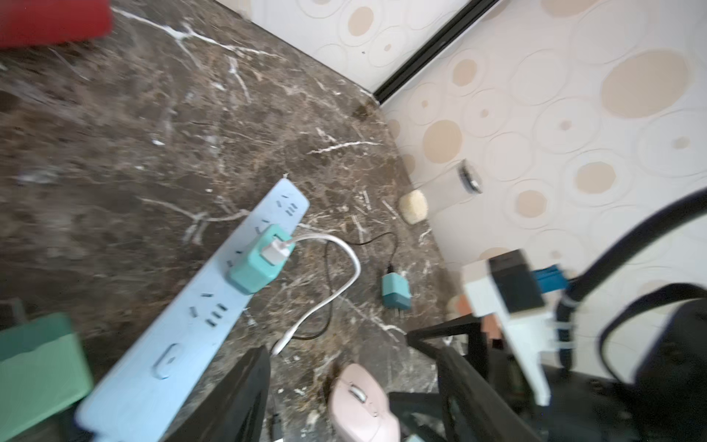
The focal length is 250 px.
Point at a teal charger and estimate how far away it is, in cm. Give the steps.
Pixel: (251, 273)
Endpoints: (247, 247), (277, 275)
Span in pixels = sqrt((277 - 247)^2 + (275 - 247)^2) = 41 px
Real span ≈ 2.9 cm
Distance from the camera = focal length * real span / span in pixels = 250 * 2.9 / 41 = 17.7 cm
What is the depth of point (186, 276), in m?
0.207
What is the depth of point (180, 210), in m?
0.223
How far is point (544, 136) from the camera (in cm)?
52.9
